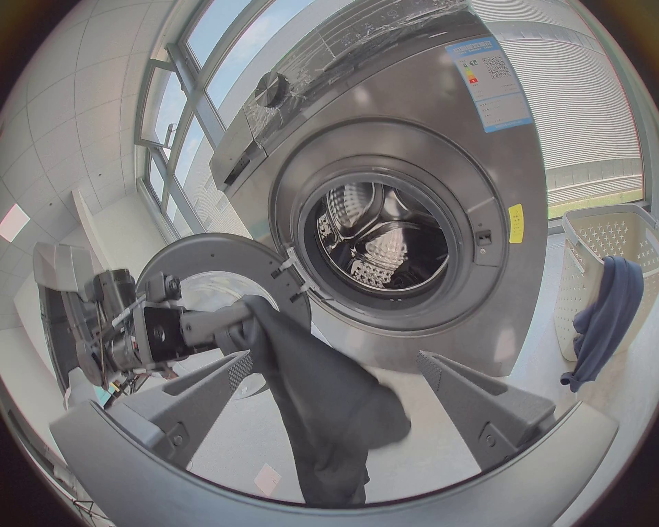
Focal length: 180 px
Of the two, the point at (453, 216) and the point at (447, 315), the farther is the point at (447, 315).
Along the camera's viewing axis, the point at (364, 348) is 53.2 centimetres out.
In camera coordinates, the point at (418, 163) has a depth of 19.8 centimetres.
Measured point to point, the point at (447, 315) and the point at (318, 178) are 35.7 centimetres apart.
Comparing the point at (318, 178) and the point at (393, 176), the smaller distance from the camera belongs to the point at (393, 176).
